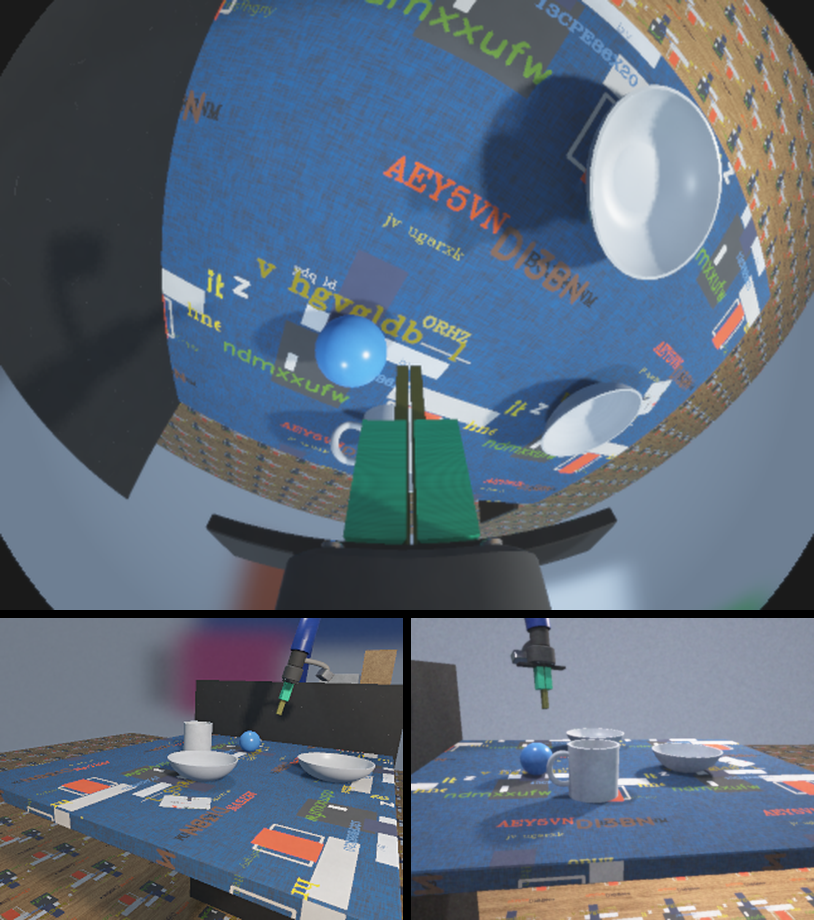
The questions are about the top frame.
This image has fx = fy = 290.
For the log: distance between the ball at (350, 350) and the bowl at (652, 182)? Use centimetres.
Roughly 31.3 cm in a straight line.
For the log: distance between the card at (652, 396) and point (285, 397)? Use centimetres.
Roughly 58.4 cm in a straight line.
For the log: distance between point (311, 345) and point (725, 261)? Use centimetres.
Roughly 54.6 cm in a straight line.
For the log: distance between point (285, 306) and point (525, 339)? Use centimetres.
Roughly 25.2 cm in a straight line.
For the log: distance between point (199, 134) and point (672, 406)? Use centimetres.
Roughly 80.6 cm in a straight line.
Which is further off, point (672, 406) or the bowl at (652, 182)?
Probably point (672, 406).
